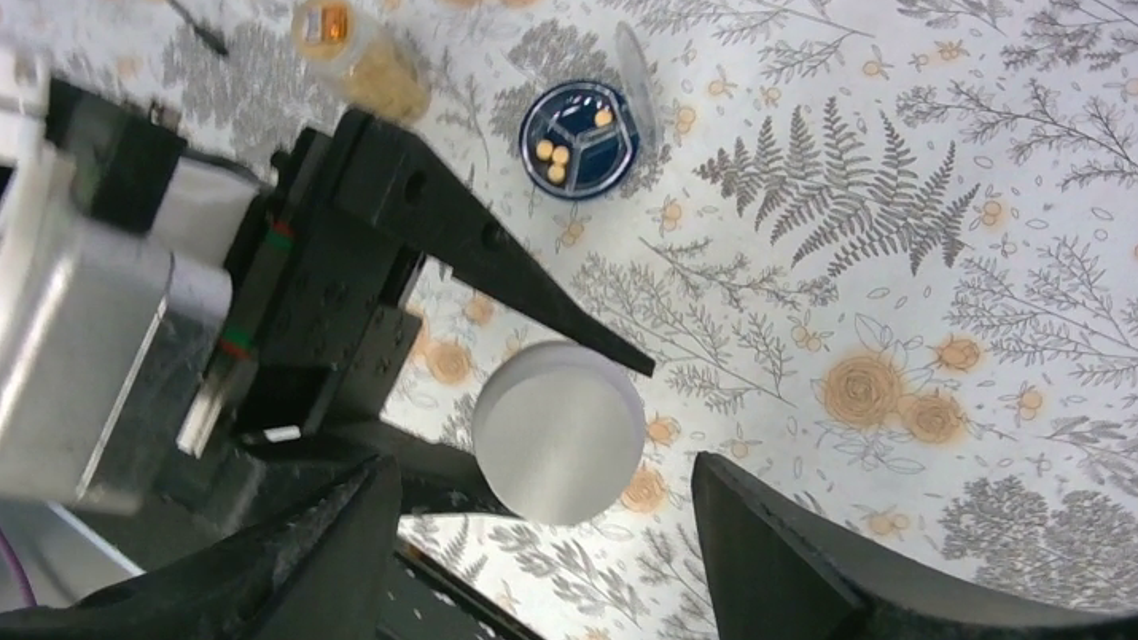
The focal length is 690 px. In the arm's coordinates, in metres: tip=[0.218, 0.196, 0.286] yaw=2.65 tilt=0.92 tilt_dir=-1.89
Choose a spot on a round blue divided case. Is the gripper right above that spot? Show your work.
Round blue divided case: pixel (581, 120)
Spot straight below the gripper: (564, 454)
Offset right in the image ≈ -0.040 m (measured parallel to the ground, though from here the point appears right of the landing spot)
Offset up in the image ≈ 0.184 m
Image right, in the arm's axes = (cos(yaw), sin(yaw)) = (cos(2.65), sin(2.65)) = (-0.882, 0.472)
Image up, in the arm's axes = (-sin(yaw), cos(yaw)) = (-0.472, -0.882)
Move = offset right × image right + offset up × image up = -0.040 × (-0.882, 0.472) + 0.184 × (-0.472, -0.882) = (-0.052, -0.181) m
Goal = tip + move = (0.218, 0.196) + (-0.052, -0.181) = (0.166, 0.015) m
Length of the move = √((-0.052)² + (-0.181)²) = 0.188 m
Lined up (within 0.02 m)? 0.188 ≥ 0.02, so no
